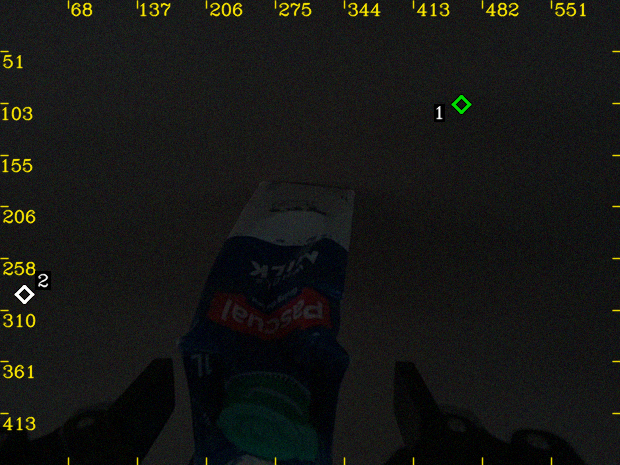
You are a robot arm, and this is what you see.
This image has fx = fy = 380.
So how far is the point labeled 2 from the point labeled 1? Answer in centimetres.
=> My estimate is 42.3 centimetres.
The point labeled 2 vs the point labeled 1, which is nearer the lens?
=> That would be the point labeled 1.
